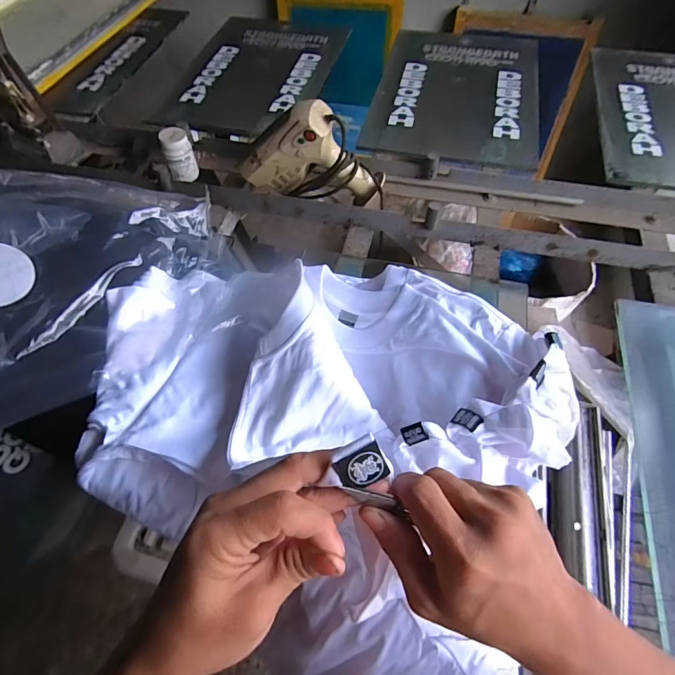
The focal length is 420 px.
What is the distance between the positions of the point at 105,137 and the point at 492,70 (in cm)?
102.1

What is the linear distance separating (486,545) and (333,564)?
0.253 feet

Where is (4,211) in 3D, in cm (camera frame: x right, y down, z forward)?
(-46.6, -17.6, 59.4)

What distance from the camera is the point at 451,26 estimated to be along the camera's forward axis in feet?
5.634

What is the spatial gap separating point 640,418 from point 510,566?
535 mm

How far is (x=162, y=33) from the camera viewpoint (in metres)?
1.385

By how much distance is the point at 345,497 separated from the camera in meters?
0.242

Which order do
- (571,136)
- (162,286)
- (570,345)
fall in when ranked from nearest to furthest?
(162,286)
(570,345)
(571,136)

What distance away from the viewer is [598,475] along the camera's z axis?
1018 millimetres

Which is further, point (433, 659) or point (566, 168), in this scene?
point (566, 168)

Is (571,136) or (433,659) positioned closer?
(433,659)

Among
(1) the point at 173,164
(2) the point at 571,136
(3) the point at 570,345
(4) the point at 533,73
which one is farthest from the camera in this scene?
(2) the point at 571,136

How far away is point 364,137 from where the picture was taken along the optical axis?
1.015m

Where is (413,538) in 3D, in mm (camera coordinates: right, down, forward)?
(42, 111, 235)

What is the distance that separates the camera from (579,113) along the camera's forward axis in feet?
6.030

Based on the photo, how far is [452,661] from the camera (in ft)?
1.230

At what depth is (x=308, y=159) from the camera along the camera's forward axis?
2.624 ft

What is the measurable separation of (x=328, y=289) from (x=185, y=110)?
2.660 ft

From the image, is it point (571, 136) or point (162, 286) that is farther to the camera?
point (571, 136)

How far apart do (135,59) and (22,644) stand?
5.871 feet

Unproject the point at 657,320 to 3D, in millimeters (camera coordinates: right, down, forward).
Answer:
(515, -28, 684)

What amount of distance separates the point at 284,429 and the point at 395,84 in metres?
1.020

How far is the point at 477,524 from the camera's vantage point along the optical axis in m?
0.222
